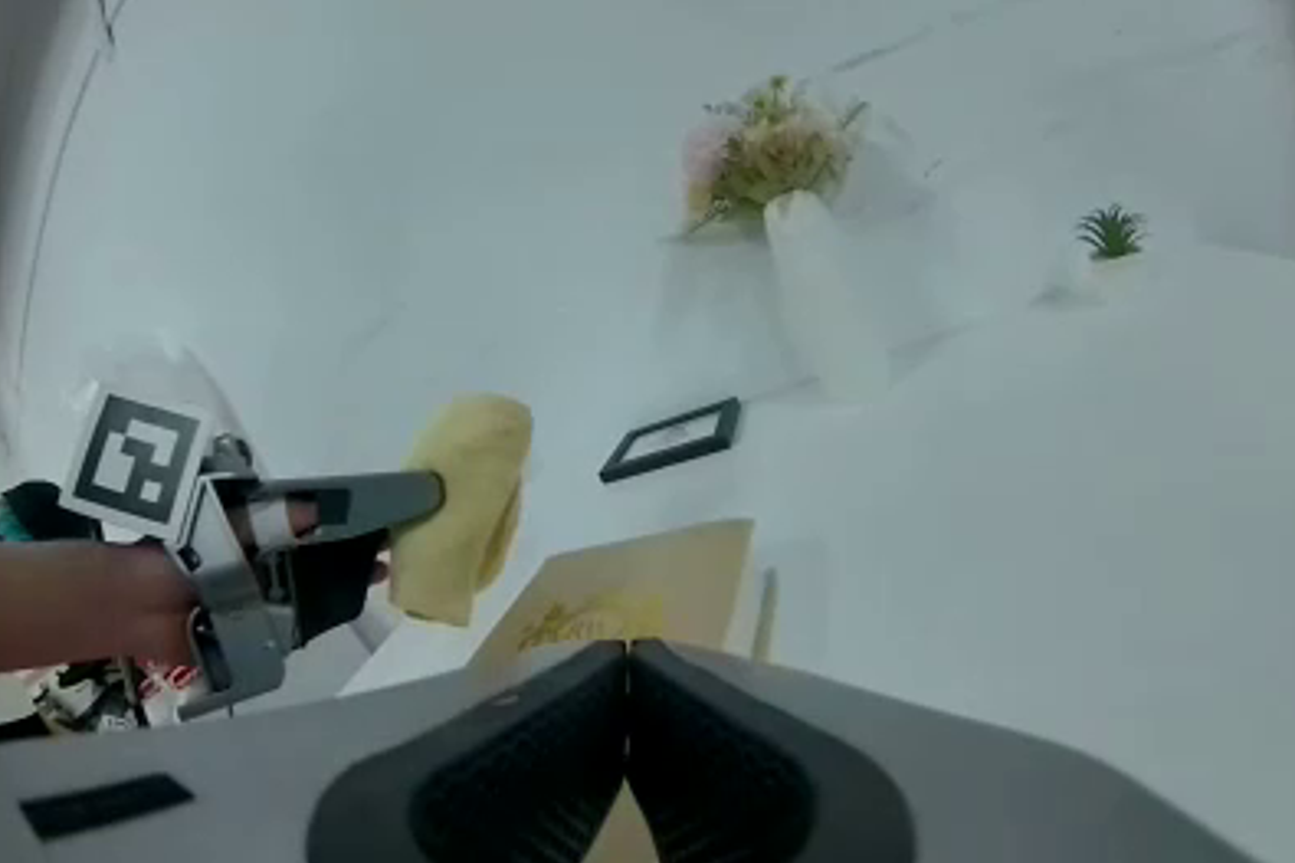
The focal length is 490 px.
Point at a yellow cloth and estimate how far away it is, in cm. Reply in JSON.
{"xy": [480, 441], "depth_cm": 30.3}
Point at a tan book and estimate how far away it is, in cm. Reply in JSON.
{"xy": [677, 589], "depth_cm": 23.8}
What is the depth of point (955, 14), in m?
0.39
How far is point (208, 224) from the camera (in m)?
0.78
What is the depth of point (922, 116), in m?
0.43
